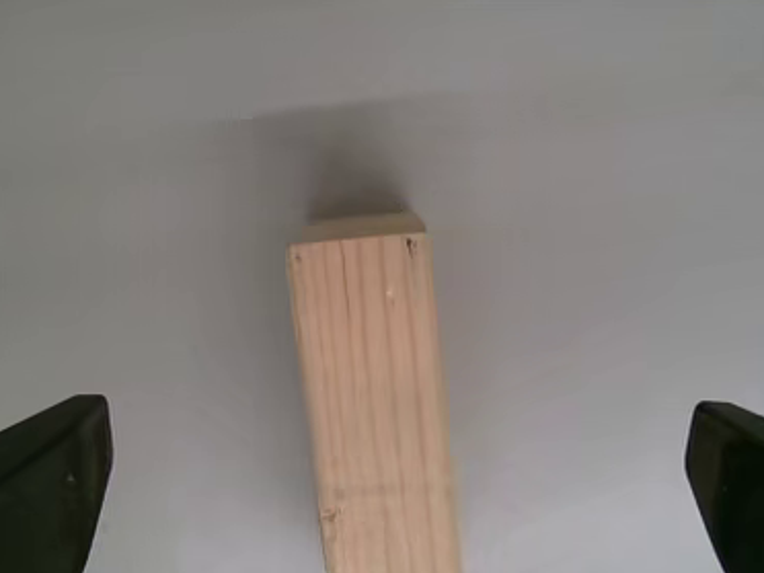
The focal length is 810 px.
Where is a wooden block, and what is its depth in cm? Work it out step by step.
Pixel: (362, 272)
Endpoints: (316, 457), (446, 444)
Size in pixels = √((446 − 316)² + (457 − 444)²) = 131 px
Actual size ≈ 3.4 cm
Depth = focal length × actual size / size in pixels = 810 × 3.4 / 131 = 21.0 cm
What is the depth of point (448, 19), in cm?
24.7
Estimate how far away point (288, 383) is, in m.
0.271
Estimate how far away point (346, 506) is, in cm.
21.3
